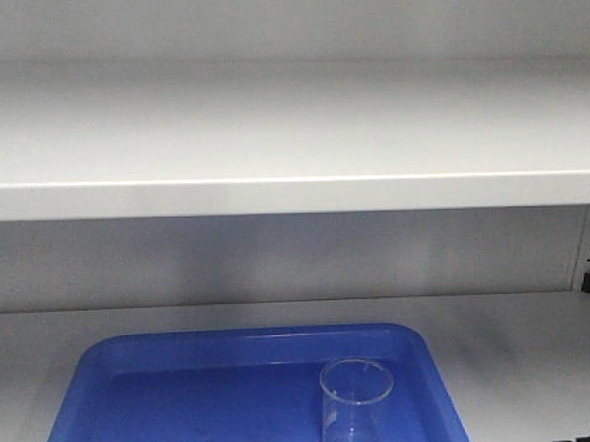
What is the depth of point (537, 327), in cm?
71.4
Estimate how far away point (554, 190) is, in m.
0.337
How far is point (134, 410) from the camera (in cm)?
57.8
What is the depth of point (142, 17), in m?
0.624
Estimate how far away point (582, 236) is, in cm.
76.2
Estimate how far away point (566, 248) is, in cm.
77.3
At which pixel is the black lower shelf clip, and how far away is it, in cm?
(589, 277), 78.2 cm
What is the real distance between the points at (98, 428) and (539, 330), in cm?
47.2
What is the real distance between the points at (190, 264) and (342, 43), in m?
0.300
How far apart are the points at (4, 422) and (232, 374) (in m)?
0.208
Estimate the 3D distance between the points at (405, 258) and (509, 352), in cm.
16.6
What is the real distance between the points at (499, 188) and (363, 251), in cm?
42.3
